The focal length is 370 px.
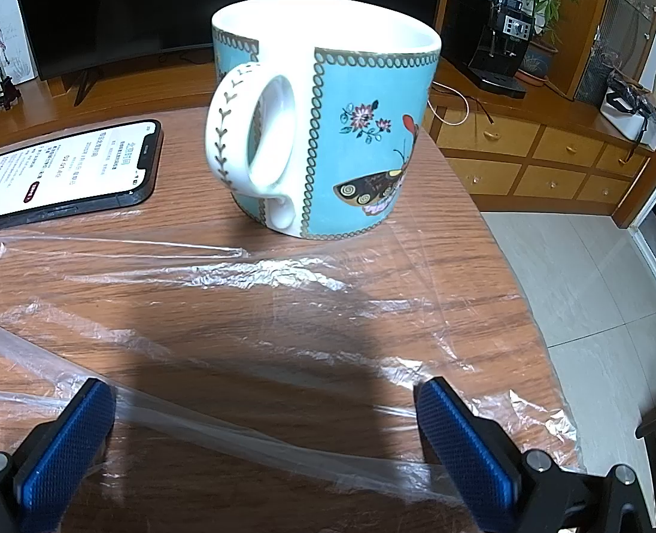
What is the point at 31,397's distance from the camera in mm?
87

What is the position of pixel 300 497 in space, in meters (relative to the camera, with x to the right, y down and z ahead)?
(-0.005, 0.063, 0.086)

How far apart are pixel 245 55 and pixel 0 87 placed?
135.5cm

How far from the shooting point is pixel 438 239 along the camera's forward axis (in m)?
0.153

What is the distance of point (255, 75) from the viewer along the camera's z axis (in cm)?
8.4

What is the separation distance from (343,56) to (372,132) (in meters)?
0.028

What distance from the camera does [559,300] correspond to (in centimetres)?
119.1

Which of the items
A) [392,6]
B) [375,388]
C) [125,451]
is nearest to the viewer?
[125,451]

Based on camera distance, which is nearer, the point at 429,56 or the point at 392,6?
the point at 429,56

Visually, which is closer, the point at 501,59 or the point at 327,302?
the point at 327,302

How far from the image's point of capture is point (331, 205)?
130mm

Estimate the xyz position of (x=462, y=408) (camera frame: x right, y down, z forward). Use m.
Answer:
(0.037, 0.036, 0.088)

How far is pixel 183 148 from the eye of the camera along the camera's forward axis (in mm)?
173

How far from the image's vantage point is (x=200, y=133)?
182 millimetres

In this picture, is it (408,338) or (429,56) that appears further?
(408,338)

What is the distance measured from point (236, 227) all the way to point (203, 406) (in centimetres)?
7.2

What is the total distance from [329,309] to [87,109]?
1.019m

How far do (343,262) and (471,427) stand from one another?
78 millimetres

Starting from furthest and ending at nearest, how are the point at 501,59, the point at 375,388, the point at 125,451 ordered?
the point at 501,59 → the point at 375,388 → the point at 125,451

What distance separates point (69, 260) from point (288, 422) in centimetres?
10.7

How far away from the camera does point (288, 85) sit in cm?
9.3

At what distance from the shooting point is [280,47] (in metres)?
0.085

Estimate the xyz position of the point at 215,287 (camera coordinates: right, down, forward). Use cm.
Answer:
(-3.9, 0.7, 12.4)
